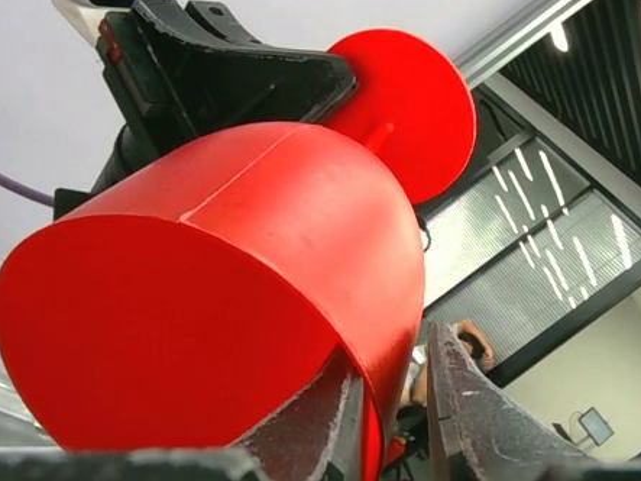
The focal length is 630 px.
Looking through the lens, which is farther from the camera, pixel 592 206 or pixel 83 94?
pixel 592 206

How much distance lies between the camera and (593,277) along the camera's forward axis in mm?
3967

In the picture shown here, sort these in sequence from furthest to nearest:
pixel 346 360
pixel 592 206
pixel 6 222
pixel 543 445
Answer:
pixel 592 206
pixel 6 222
pixel 346 360
pixel 543 445

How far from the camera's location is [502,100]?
15.548ft

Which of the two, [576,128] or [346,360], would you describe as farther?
[576,128]

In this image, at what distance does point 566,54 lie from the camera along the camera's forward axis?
3854 millimetres

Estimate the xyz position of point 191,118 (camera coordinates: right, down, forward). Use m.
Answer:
(-0.056, -0.055, 0.295)

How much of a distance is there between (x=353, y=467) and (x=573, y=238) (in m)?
4.41

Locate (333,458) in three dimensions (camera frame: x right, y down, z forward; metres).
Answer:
(0.002, 0.025, 0.071)

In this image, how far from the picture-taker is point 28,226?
72.7 centimetres

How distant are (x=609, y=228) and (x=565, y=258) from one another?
37.0cm

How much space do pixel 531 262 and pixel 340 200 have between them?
4.32 metres

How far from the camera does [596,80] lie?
3.71 metres

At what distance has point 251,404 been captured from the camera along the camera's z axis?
0.16 meters

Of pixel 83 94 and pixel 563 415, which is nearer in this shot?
pixel 83 94

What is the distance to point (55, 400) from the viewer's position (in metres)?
0.15

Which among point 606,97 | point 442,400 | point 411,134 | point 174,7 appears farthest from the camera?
point 606,97

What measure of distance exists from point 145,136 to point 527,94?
486.2 centimetres

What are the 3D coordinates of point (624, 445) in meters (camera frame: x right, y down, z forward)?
(1.854, 1.253, 3.561)

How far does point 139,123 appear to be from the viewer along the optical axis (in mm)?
296

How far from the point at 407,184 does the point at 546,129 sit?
14.995 ft

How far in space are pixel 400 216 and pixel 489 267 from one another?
4328 mm

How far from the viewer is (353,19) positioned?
690 millimetres
